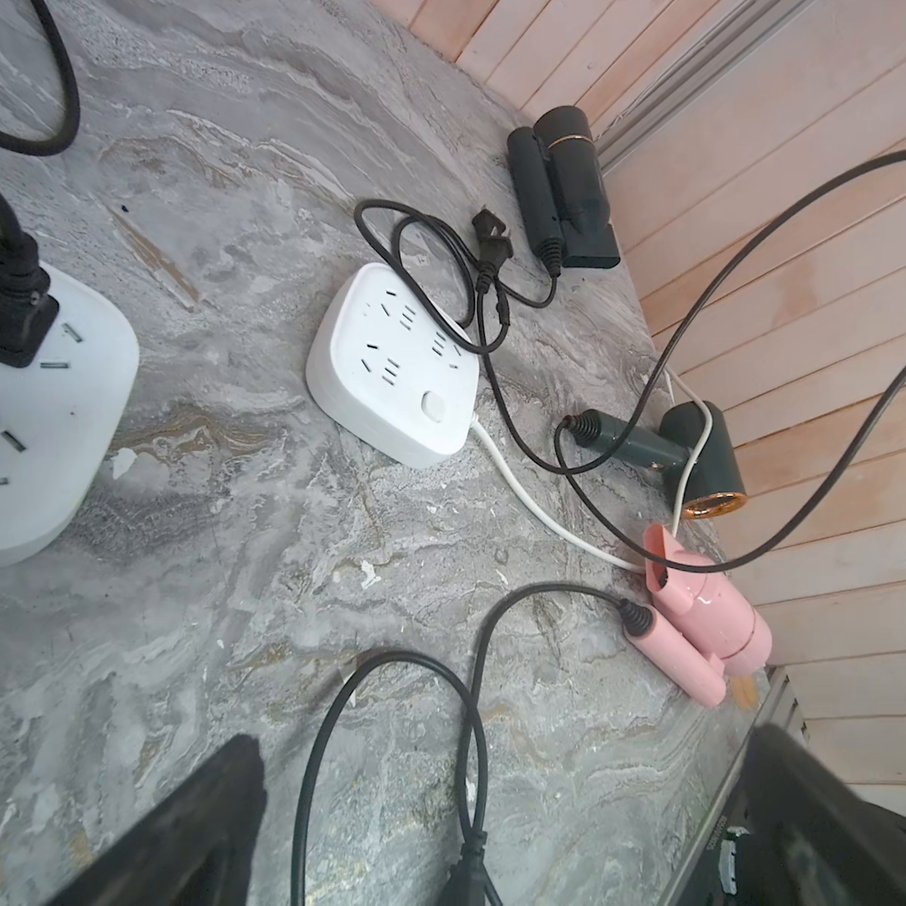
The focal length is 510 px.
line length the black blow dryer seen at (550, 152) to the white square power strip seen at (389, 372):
36.5 cm
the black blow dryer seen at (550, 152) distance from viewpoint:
51.8 cm
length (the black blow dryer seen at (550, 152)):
15.7 cm
